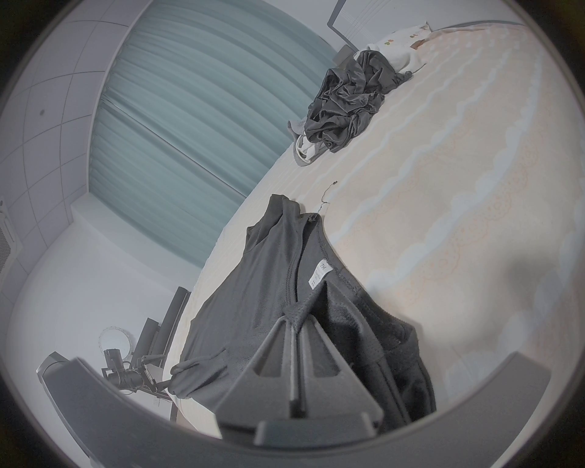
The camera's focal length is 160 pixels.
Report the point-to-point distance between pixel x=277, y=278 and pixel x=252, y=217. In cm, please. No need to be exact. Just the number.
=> 46
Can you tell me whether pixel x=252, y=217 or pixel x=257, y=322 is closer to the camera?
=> pixel x=257, y=322
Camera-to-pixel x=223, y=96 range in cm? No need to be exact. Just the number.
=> 110
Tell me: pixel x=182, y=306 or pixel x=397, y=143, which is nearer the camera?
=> pixel x=397, y=143
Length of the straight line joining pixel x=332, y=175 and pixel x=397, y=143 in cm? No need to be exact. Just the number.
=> 12
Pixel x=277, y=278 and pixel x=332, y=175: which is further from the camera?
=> pixel x=332, y=175
